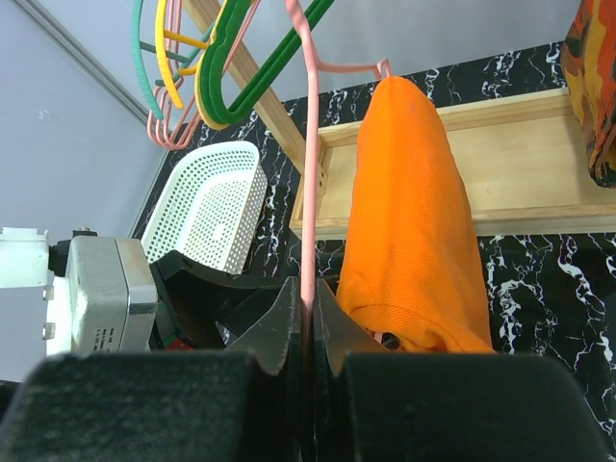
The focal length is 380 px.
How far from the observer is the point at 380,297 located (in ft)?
0.669

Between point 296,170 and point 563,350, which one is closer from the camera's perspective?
point 563,350

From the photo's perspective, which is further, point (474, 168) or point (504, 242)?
point (474, 168)

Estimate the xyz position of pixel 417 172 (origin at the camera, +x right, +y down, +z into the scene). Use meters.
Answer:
(0.075, -0.044, 0.269)

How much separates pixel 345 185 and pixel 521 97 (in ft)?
1.095

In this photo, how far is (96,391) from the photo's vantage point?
0.103 feet

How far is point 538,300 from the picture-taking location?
510mm

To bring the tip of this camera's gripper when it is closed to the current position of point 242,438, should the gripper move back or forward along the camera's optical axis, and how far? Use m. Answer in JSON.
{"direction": "back", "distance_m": 0.116}

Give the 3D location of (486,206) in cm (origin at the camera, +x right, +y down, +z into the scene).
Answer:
(27.9, -4.6, 59.9)

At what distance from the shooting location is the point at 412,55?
2.592 ft

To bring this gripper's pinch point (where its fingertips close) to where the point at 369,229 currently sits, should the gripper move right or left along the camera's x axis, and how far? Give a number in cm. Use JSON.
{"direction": "right", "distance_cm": 3.8}

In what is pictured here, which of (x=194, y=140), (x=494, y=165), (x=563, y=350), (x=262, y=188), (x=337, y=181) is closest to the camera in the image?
(x=563, y=350)

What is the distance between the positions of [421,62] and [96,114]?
812mm

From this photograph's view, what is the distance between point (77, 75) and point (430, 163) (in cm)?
99.4

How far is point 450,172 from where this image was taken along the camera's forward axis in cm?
29.1

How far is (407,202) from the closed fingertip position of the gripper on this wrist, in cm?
12.6

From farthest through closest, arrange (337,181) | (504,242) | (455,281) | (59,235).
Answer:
(59,235) > (337,181) > (504,242) > (455,281)

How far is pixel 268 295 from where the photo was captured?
231 millimetres

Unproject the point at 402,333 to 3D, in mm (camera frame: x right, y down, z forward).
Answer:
(49, 53, 202)

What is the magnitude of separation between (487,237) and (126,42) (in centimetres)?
90.3

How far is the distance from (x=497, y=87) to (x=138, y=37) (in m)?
0.638

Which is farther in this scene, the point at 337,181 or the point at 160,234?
the point at 160,234

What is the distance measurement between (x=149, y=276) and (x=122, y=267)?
0.010m

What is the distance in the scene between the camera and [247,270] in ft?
2.438

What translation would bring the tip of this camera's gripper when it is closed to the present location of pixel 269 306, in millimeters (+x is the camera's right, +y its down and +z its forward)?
(-24, 25, 86)

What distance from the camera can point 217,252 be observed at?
79.6cm

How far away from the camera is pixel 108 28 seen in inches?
33.86
